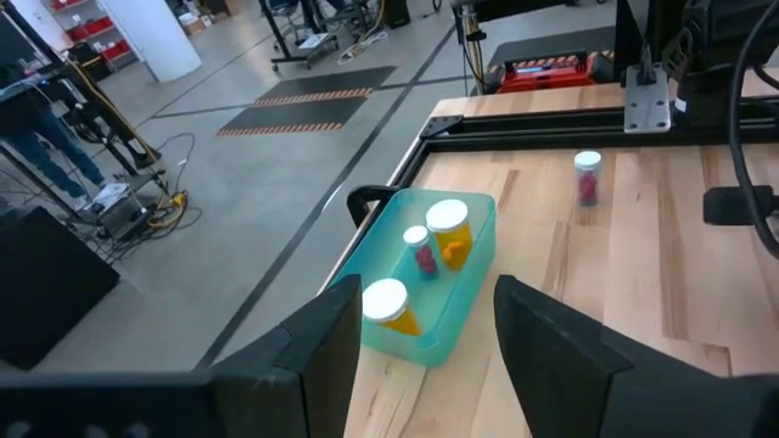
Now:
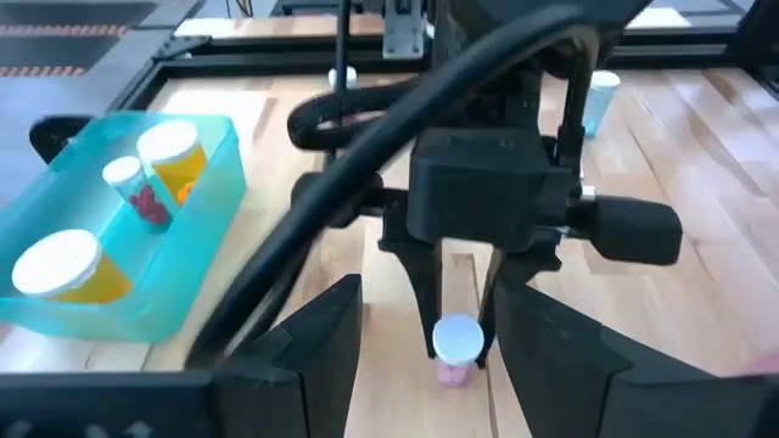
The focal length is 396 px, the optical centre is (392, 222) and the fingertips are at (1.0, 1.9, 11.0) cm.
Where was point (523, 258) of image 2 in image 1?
out of view
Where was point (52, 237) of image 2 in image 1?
[379, 283]
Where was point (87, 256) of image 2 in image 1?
[400, 298]
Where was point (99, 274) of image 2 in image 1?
[405, 312]
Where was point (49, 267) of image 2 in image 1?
[377, 303]
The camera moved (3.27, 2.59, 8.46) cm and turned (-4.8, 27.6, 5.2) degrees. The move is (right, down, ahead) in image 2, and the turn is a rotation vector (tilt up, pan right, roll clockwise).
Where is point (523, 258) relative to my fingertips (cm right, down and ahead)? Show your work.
Match in image 1: out of view, so can't triangulate
Depth by eye ≈ 18.9 cm
Right of the camera = (x − centre x) × depth / focal length = (523 − 392) × 18.9 / 396 = 6.3 cm
Down from the camera = (y − centre y) × depth / focal length = (258 − 222) × 18.9 / 396 = 1.7 cm
Offset = (right, down, depth) − fingertips = (6.3, 1.7, 18.9) − (1.0, 1.9, 11.0) = (5.3, -0.2, 7.9) cm
Between the fingers? no
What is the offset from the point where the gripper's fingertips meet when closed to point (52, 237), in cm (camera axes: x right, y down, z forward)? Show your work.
Match in image 1: (379, 283)
Lens distortion: small
With the camera's turn undone = (379, 283) rotated by (4.8, -27.6, -5.2) degrees = (175, 266)
Parallax in x = 175 − 52 = 123 px
Pixels from centre = 175 − 392 = -217 px
Depth = (focal length × move right − pixels from centre × move ahead) / parallax = (396 × 3.27 − (-217) × 8.46) / 123 = (1294.92 − (-1835.82)) / 123 = 3130.74 / 123 = 25.5 cm
Right of the camera ≈ -22.3 cm
Down from the camera ≈ 1.0 cm
Offset = (right, down, depth) − fingertips = (-22.3, 1.0, 25.5) − (1.0, 1.9, 11.0) = (-23.3, -0.9, 14.5) cm
Between the fingers? no
